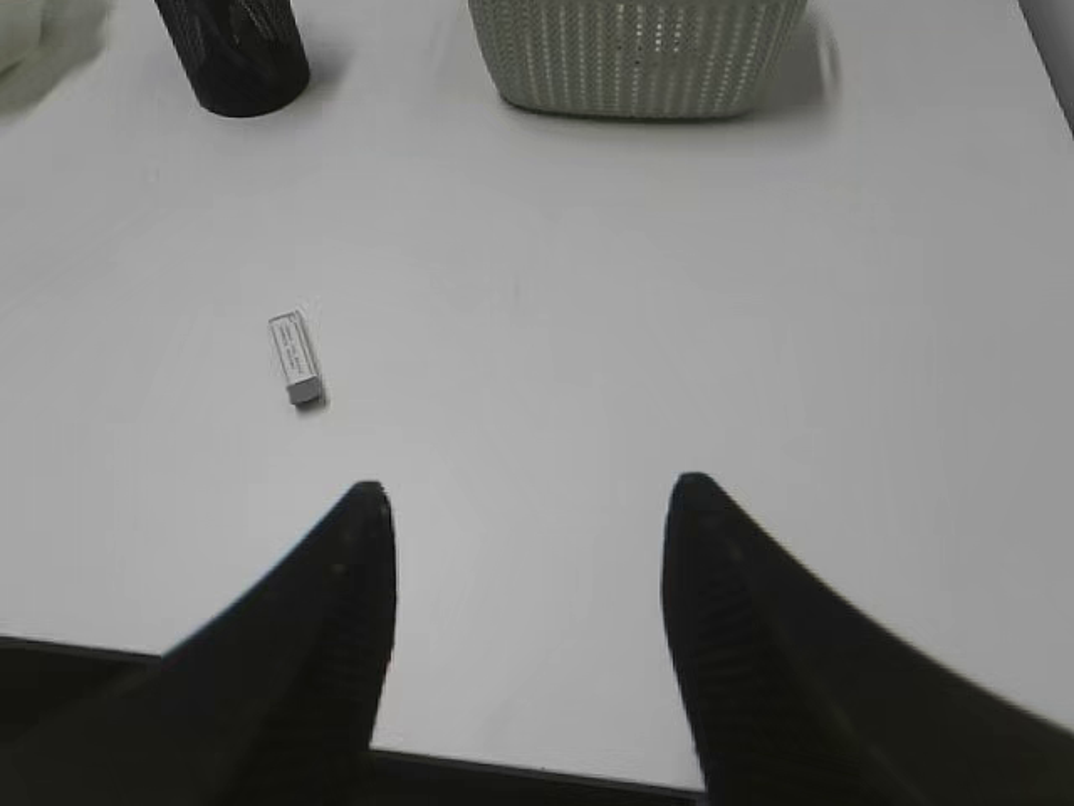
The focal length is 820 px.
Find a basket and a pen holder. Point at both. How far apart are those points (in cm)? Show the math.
Basket: at (568, 57), depth ≈ 46.5 cm
Pen holder: at (240, 46), depth ≈ 48.6 cm
Offset across the image ≈ 19.2 cm
Depth offset = 48.6 - 46.5 = 2.1 cm
Total distance = √(offset across the image² + depth offset²) = √(19.2² + 2.1²) = 19.3 cm
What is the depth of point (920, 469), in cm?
35.4
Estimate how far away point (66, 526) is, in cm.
35.3
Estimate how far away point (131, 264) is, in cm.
44.3
